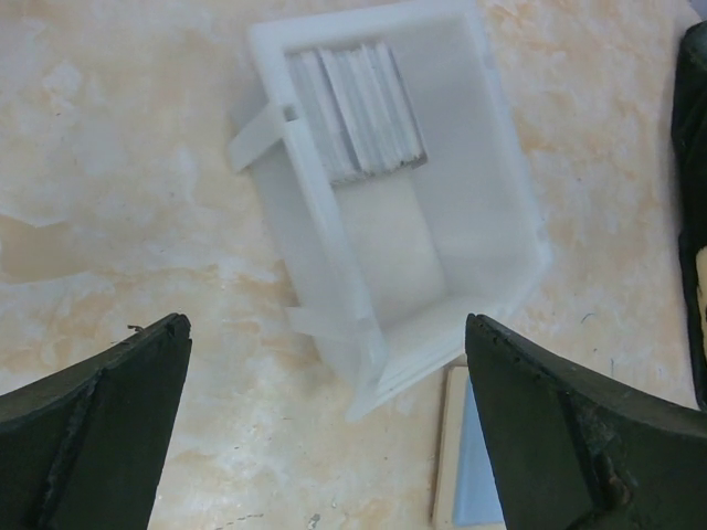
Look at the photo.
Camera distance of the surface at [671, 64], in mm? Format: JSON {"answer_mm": 459}
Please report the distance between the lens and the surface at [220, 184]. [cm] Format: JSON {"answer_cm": 24.4}
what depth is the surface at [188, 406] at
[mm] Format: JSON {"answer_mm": 232}
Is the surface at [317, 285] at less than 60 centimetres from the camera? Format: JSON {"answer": true}
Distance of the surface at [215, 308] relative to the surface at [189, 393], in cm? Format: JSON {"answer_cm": 4.4}
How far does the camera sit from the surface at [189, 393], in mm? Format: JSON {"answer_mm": 232}
